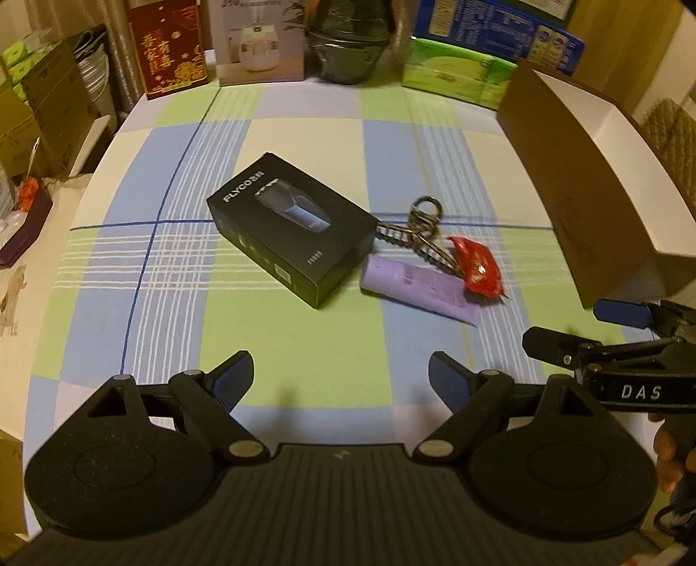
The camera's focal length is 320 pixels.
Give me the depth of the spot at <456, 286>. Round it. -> That's 11 inches.
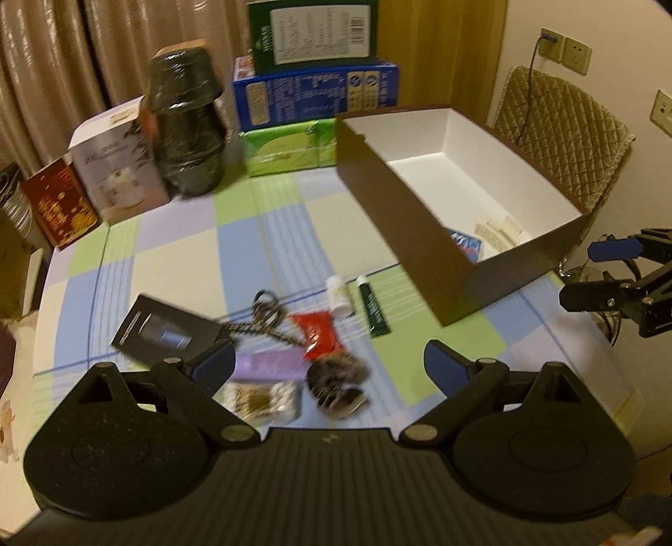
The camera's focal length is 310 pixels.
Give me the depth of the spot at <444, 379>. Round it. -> That's 4 inches.
